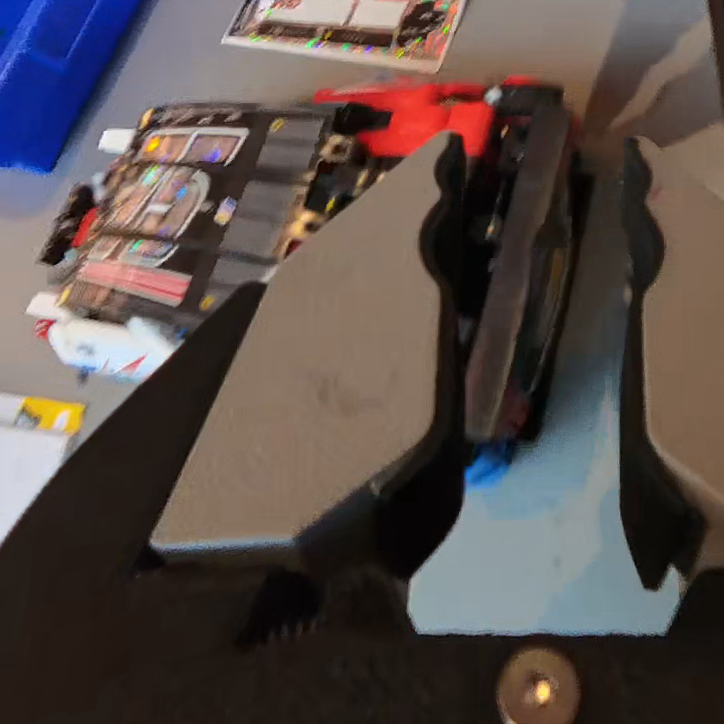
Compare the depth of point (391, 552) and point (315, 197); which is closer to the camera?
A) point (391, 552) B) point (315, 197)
A

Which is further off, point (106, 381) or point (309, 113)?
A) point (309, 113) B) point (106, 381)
B

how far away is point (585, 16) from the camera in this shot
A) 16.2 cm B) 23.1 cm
B

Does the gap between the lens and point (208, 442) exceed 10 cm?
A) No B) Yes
A

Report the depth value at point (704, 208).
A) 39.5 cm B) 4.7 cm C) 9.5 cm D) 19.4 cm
C

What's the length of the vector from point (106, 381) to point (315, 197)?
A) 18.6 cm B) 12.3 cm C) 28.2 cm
A

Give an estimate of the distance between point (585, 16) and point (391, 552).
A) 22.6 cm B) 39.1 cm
A

